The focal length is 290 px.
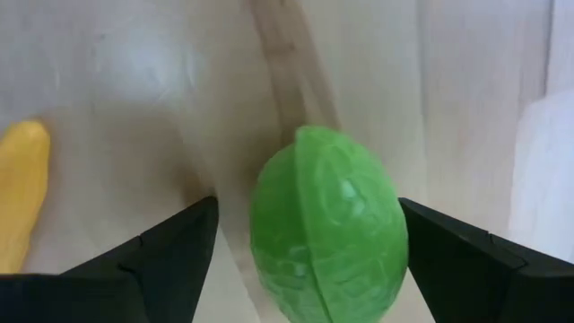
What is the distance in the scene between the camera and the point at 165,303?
0.220ft

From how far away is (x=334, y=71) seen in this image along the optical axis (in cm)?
10.0

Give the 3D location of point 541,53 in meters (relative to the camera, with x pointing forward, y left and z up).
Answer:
(0.114, -0.101, 0.042)

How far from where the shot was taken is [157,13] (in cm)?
8.4

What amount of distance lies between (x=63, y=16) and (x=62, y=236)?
73 millimetres

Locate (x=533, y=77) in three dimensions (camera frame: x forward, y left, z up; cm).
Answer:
(11.7, -10.1, 3.4)

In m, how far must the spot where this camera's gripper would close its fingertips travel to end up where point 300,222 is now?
0.033

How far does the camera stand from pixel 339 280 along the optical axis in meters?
0.078

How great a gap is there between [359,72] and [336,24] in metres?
0.018

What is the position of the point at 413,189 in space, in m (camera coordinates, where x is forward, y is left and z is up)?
(0.126, -0.056, -0.013)

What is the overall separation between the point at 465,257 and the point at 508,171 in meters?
0.088

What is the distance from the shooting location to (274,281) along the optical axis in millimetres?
83

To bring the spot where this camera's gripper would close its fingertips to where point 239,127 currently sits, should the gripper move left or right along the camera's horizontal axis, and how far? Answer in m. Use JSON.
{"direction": "left", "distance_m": 0.026}

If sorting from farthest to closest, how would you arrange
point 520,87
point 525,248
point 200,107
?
point 520,87
point 200,107
point 525,248

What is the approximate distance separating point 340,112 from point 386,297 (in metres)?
0.062

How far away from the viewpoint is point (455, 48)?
106 millimetres

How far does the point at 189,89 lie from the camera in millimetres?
93

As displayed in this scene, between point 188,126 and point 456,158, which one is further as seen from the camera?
point 456,158

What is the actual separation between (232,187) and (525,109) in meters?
0.126

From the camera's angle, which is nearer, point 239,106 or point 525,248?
point 525,248

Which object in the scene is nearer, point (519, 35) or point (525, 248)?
point (525, 248)

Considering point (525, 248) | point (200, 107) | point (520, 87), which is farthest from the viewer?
point (520, 87)

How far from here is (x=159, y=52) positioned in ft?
0.286

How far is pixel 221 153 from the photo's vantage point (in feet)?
0.337

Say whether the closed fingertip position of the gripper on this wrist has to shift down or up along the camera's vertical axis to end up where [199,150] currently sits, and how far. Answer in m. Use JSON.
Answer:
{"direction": "up", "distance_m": 0.022}

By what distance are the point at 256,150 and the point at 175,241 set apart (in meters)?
0.044

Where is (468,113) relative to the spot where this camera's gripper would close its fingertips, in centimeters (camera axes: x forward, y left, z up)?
(0.8, -6.4, 3.7)
